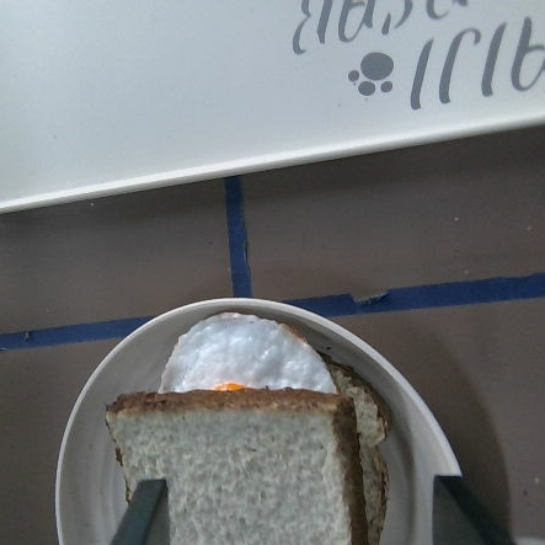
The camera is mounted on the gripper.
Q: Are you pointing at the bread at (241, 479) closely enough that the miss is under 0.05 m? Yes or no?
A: yes
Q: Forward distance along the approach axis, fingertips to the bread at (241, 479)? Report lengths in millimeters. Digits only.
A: 68
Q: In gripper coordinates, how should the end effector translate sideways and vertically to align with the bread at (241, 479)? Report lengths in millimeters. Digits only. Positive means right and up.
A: -18, -22
